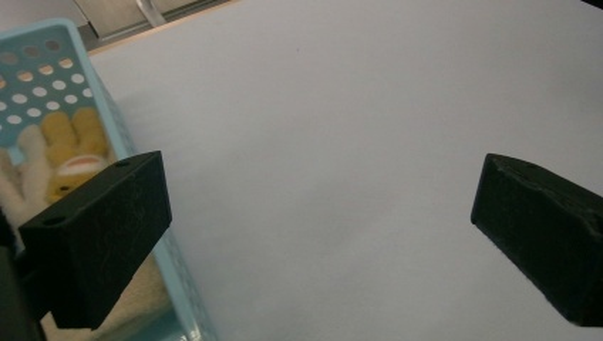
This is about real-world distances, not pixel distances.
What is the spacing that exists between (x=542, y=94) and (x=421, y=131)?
0.138m

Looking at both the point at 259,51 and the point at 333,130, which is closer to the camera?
the point at 333,130

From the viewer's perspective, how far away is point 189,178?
25.0cm

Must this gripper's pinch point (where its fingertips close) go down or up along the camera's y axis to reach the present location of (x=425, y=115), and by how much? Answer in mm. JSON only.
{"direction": "up", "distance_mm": 47}

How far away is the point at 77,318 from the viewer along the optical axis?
0.061 m

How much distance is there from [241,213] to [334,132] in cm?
11.1

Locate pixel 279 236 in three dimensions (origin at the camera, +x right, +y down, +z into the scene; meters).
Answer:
(-0.016, 0.048, 0.225)

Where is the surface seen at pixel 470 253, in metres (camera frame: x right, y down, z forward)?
(0.120, 0.059, 0.219)

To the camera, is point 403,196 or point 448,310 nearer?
point 448,310

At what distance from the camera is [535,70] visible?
323mm

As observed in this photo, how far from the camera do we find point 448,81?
316mm

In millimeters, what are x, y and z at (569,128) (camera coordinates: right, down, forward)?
(244, -39, 279)

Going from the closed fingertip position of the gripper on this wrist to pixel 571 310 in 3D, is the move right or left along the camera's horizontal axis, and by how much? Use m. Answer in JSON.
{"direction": "right", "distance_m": 0.049}

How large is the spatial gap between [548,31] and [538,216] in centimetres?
41.9

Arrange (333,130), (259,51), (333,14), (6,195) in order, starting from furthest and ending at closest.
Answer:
(333,14)
(259,51)
(333,130)
(6,195)

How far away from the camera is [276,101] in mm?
299

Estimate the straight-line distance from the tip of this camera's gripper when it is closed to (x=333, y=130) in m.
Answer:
0.177

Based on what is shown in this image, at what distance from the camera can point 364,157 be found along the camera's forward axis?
264 mm

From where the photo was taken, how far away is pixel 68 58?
24.9cm

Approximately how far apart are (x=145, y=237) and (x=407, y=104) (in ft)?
0.901

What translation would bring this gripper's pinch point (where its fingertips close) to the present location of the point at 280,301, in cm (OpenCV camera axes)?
(-1.8, 9.0, 9.3)

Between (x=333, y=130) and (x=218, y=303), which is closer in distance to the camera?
(x=218, y=303)

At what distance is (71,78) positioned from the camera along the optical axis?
25.9 centimetres

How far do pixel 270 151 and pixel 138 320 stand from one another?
154 millimetres

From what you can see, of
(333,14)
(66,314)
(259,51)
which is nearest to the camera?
(66,314)

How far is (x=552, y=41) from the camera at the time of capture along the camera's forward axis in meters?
0.353

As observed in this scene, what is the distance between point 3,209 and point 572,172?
418 millimetres
